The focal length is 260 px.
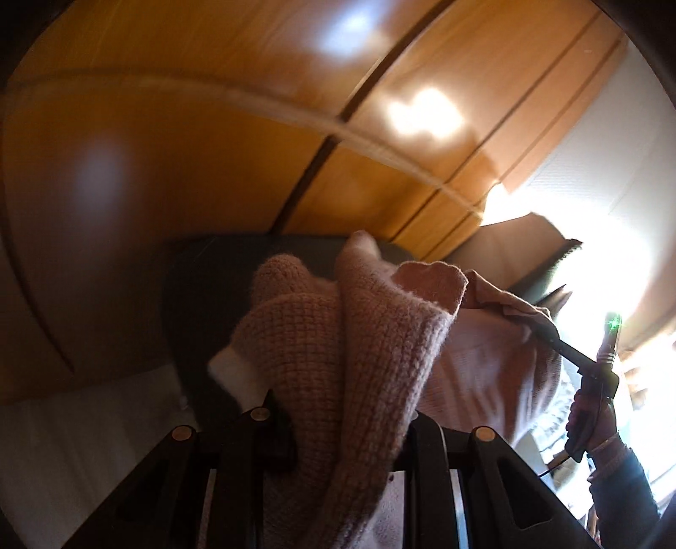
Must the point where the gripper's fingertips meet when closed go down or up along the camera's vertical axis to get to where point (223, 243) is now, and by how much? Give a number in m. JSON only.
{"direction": "up", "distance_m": 0.098}

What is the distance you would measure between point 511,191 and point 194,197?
1238 mm

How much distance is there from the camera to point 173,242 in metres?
0.297

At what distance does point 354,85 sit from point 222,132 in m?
0.170

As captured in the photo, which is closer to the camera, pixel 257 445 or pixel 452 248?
pixel 257 445

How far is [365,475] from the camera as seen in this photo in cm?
6.3

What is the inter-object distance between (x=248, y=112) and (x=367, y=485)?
0.312 metres

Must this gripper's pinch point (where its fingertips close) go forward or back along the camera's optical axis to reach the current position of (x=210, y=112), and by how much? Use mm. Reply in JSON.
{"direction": "forward", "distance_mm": 61}

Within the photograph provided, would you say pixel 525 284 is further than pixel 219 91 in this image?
Yes

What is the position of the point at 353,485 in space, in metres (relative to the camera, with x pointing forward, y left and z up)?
(0.062, -0.006, -0.058)

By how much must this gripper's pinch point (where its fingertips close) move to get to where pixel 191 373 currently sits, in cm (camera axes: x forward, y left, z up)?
(6.9, 12.6, -3.6)

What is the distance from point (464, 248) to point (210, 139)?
131.0 centimetres

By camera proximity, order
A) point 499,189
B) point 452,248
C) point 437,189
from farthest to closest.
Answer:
1. point 452,248
2. point 499,189
3. point 437,189

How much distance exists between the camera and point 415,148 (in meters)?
0.405

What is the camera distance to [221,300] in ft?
0.839

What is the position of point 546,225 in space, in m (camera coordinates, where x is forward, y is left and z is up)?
(0.899, -1.030, 0.331)

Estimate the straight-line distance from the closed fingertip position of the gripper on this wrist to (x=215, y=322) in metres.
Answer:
0.158

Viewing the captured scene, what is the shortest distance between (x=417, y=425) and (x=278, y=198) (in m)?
0.349

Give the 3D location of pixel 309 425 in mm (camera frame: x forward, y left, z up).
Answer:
(77, 8, -43)

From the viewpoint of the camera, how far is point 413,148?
1.327 ft

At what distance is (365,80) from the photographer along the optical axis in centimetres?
24.2

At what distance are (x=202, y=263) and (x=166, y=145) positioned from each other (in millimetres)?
142

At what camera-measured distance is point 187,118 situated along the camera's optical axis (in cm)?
18.2

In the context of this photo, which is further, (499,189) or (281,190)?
(499,189)

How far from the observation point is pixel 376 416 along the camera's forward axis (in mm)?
72

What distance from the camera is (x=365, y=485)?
0.203ft

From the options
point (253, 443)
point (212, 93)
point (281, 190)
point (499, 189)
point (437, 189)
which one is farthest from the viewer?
point (499, 189)
